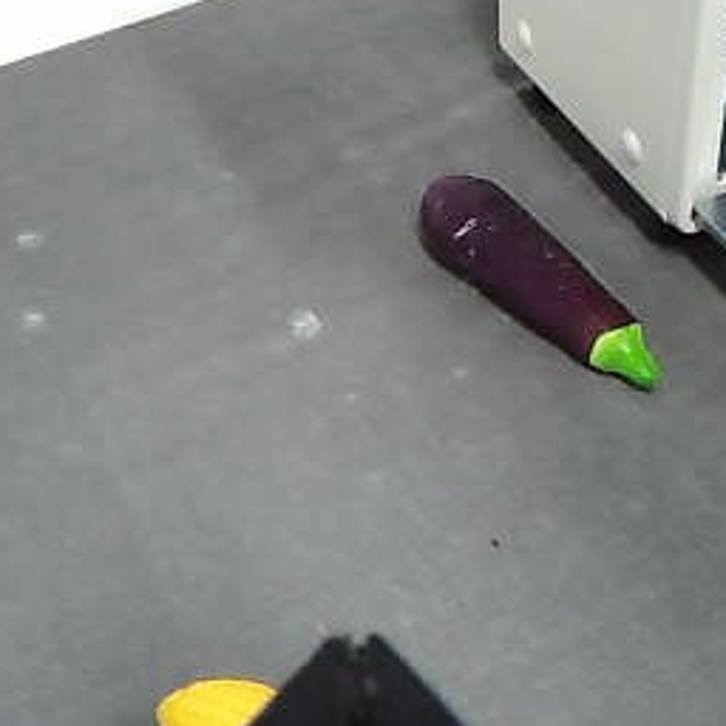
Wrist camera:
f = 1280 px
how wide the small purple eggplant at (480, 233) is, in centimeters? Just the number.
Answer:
4
